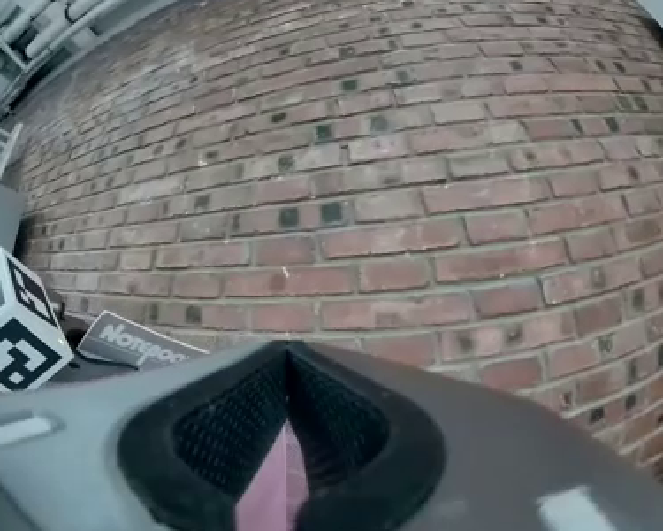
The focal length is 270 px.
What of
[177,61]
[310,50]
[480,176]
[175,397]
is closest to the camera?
[175,397]

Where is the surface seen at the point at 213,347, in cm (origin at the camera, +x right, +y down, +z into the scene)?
(-21.0, 15.7, 46.1)

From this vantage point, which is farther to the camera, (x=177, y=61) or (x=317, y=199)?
(x=177, y=61)

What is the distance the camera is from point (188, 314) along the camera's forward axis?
1.566 ft

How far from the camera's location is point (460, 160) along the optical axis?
44.4 cm

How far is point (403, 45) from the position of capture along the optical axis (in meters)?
0.498

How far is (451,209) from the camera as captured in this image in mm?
436

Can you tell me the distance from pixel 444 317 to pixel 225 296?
372 mm

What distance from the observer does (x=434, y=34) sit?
0.490 meters

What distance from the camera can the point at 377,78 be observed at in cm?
49.3

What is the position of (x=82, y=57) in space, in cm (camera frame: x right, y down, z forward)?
(-142.4, -114.8, 82.8)

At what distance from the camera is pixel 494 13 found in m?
0.474

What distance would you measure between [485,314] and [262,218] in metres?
0.411

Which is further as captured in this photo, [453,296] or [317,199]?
[317,199]

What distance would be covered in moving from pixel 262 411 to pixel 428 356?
371 mm

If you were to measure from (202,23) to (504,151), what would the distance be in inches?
41.03

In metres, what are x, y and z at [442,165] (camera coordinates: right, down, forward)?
(0.204, -0.170, 0.448)

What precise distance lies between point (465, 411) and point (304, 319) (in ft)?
1.282

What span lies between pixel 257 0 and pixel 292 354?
42.86 inches

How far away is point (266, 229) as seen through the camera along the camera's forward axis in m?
0.480

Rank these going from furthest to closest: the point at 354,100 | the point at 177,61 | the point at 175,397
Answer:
the point at 177,61 → the point at 354,100 → the point at 175,397

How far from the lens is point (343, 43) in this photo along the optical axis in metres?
0.524

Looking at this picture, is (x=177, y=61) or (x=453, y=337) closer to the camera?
(x=453, y=337)
